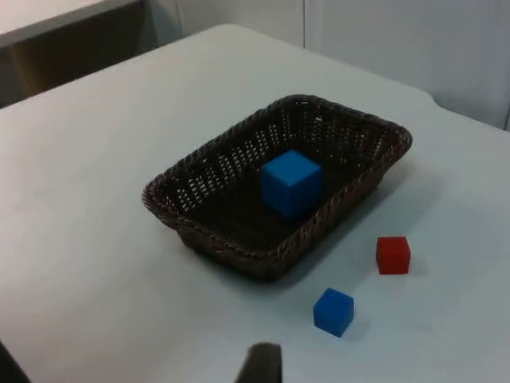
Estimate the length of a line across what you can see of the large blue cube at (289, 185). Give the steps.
Real size: about 6.8 cm
Opposite edges: (274, 208), (307, 159)
Size in pixels = sqrt((307 - 274)^2 + (208 - 159)^2) = 59 px
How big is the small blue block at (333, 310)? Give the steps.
Real size: about 3.7 cm
Opposite edges: (324, 329), (342, 294)
Size in pixels = sqrt((342 - 324)^2 + (329 - 294)^2) = 39 px
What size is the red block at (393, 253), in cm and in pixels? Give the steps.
Real size: about 3.9 cm
Opposite edges: (393, 237), (393, 274)
Size in pixels = 274 - 237 = 37 px
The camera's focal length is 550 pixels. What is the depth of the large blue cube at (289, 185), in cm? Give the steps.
Distance = focal length * real size / size in pixels = 550 * 6.8 / 59 = 63.4 cm
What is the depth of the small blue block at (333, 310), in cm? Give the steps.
Distance = focal length * real size / size in pixels = 550 * 3.7 / 39 = 52.2 cm
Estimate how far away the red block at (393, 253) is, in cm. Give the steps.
Distance = focal length * real size / size in pixels = 550 * 3.9 / 37 = 58.0 cm
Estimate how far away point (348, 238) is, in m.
0.620
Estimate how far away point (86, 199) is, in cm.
69.7
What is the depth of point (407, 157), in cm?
74.0
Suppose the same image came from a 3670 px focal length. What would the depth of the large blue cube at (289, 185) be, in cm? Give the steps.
Distance = focal length * real size / size in pixels = 3670 * 6.8 / 59 = 423.0 cm
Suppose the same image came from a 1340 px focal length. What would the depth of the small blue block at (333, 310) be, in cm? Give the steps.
Distance = focal length * real size / size in pixels = 1340 * 3.7 / 39 = 127.1 cm
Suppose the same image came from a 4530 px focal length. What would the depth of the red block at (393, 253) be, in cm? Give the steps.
Distance = focal length * real size / size in pixels = 4530 * 3.9 / 37 = 477.5 cm
